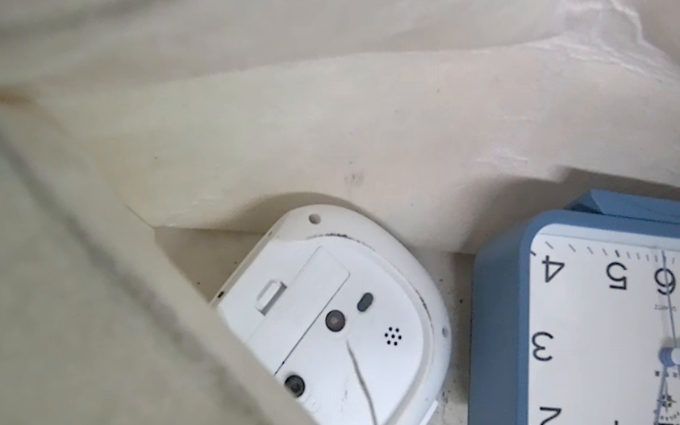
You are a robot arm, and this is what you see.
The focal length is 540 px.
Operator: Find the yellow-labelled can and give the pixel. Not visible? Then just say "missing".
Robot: missing
Operator: What's the camera depth reading for point 577,141, in inches? A rough figure will do. Just the number.
Robot: 8
Operator: How far away does point 502,275 sit from the point where this was shot, in inches? A rough figure will do. Just the number.
Robot: 9
Operator: Estimate the camera's range to the blue alarm clock. Answer in inches. A rough figure will do. Just the number. Not visible? Then just say "missing".
Robot: 8
